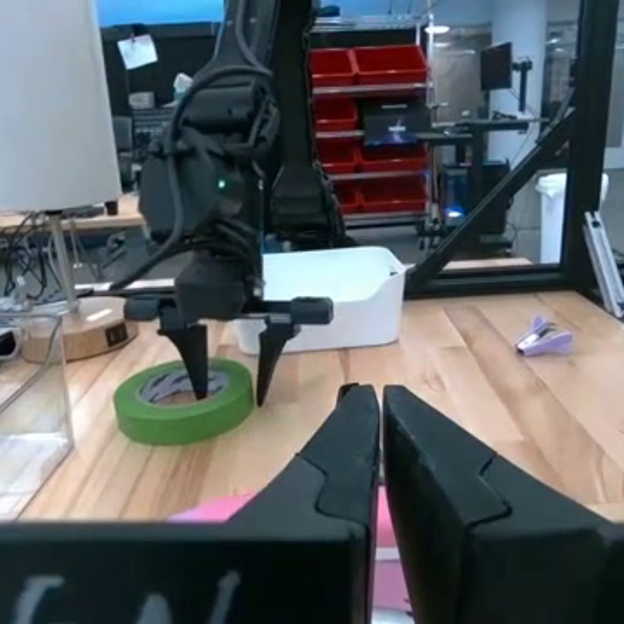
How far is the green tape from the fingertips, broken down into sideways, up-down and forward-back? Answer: Shift 15 cm to the left, 18 cm down and 30 cm forward.
